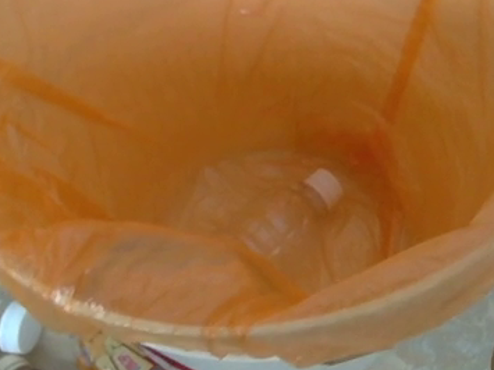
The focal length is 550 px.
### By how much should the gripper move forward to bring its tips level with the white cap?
Approx. 311 mm.

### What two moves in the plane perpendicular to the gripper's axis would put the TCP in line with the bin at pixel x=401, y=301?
Right by 48 mm, then down by 31 mm.

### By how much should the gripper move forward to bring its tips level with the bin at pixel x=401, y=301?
Approx. 41 mm.

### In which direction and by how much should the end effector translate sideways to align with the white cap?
Right by 84 mm.

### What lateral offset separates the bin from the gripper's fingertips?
Right by 48 mm.

